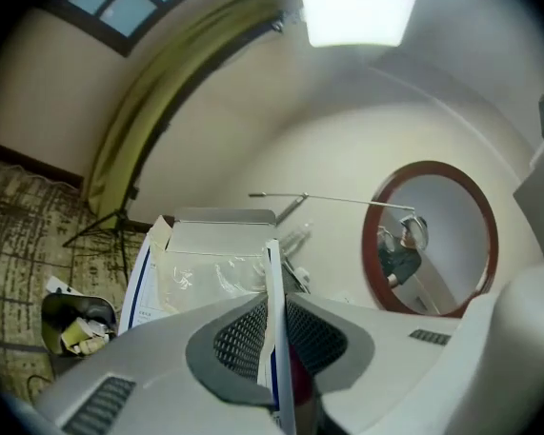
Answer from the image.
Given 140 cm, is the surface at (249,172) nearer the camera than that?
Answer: Yes.
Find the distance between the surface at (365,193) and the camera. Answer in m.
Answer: 0.612 m.
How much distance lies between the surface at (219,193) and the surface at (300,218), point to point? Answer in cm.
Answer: 68.1 cm.
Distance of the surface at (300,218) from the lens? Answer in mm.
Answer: 743 mm.
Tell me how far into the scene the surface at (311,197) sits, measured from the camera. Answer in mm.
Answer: 739 mm.
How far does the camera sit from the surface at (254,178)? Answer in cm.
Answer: 94.6 cm.
